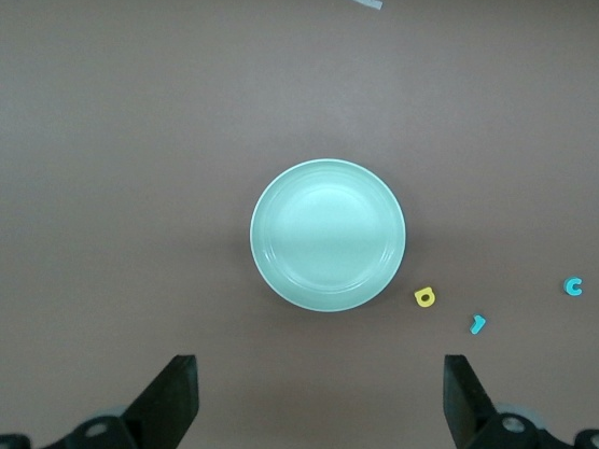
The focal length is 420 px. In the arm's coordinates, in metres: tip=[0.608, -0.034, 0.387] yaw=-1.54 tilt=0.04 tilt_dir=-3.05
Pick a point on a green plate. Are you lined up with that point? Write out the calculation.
Green plate: pixel (326, 220)
Where the gripper would land: (339, 214)
Error right in the picture ≈ -0.017 m
Error up in the picture ≈ -0.006 m
Picture right, in the arm's axes = (cos(yaw), sin(yaw)) = (cos(-1.54), sin(-1.54)) = (0.031, -1.000)
Picture up, in the arm's axes = (-sin(yaw), cos(yaw)) = (1.000, 0.031)
Move = error right * picture right + error up * picture up = -0.017 * (0.031, -1.000) + (-0.006) * (1.000, 0.031) = (-0.007, 0.017) m
New position = tip + move = (0.608, -0.034) + (-0.007, 0.017) = (0.601, -0.017) m
Length of the move = sqrt((-0.007)^2 + 0.017^2) = 0.018 m
Lined up (within 0.02 m)? 0.018 < 0.02, so yes
